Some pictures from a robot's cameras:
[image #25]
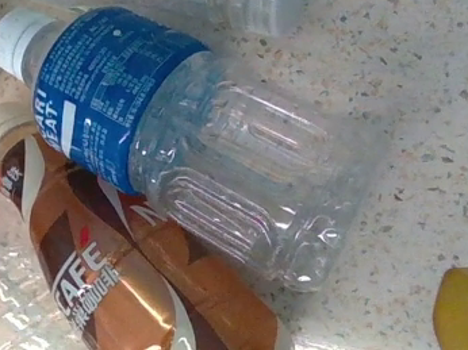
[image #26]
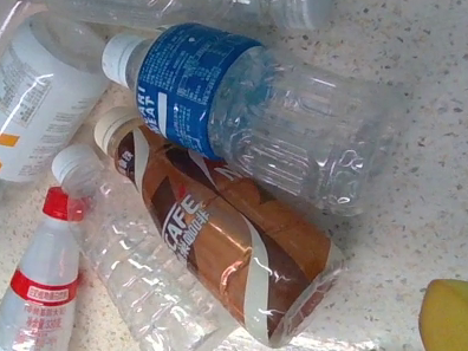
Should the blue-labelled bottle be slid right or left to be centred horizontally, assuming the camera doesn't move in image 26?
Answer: left
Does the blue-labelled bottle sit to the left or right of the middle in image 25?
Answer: left
